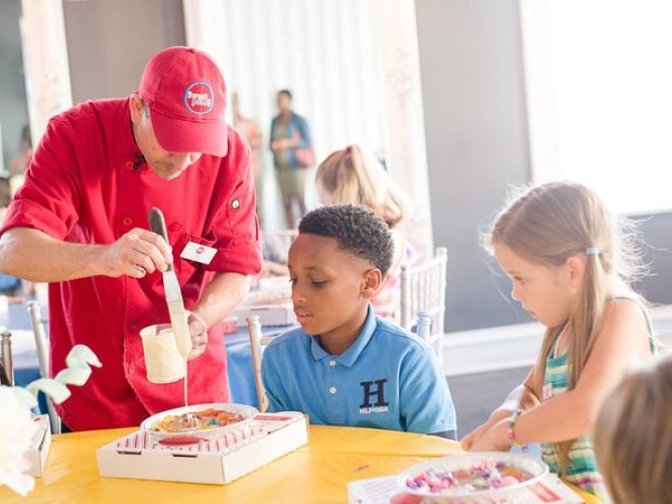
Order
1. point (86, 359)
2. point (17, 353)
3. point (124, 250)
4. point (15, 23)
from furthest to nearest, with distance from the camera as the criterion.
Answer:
point (15, 23) → point (17, 353) → point (124, 250) → point (86, 359)

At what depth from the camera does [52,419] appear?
2.48 metres

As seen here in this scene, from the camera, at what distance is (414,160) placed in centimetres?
517

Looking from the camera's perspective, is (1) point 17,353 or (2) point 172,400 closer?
(2) point 172,400

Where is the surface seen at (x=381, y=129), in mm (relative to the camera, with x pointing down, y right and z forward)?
(-665, 246, 5297)

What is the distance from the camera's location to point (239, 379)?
2.77m

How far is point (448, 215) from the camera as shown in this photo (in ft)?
17.4

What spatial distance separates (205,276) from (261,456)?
2.32 ft

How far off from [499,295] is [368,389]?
3598 mm

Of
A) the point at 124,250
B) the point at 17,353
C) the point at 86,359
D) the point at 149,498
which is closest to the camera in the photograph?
the point at 86,359

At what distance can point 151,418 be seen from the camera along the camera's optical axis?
5.46 feet

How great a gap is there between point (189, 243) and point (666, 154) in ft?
14.2

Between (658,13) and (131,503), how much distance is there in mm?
5121

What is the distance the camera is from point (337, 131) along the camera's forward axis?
17.2 feet

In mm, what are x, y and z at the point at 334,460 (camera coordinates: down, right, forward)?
(335, -2, 1568)

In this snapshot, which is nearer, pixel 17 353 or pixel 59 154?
pixel 59 154

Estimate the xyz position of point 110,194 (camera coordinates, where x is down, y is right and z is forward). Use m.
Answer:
(-0.12, -0.47, 2.04)

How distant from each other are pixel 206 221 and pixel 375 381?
1.76ft

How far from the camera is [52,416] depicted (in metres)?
2.49

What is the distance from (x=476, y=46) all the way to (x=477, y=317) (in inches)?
58.0

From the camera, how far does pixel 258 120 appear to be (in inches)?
202

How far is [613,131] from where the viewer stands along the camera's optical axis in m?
5.66

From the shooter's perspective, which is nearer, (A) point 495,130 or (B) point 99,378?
(B) point 99,378
